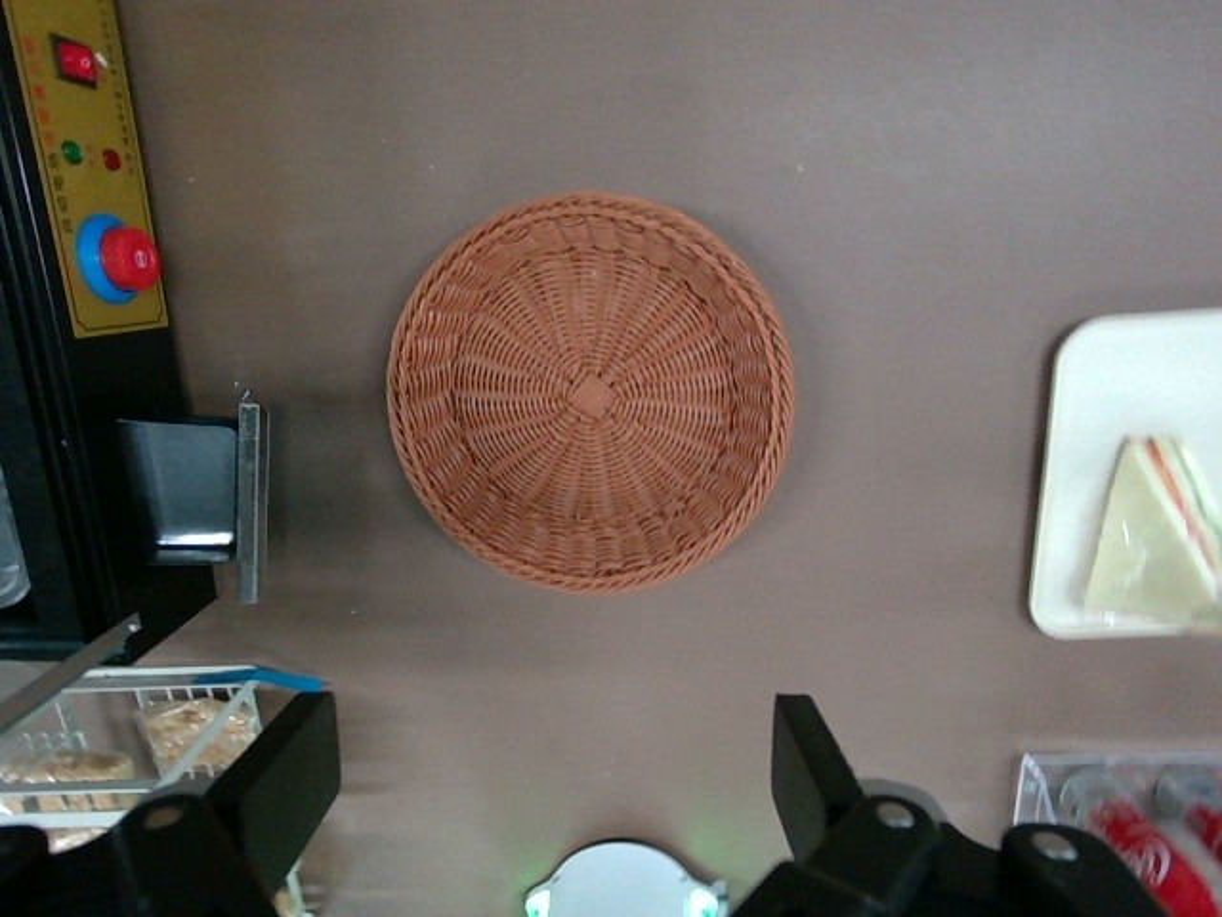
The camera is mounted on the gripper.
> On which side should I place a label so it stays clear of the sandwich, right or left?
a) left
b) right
a
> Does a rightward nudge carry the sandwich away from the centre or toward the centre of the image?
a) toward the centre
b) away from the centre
b
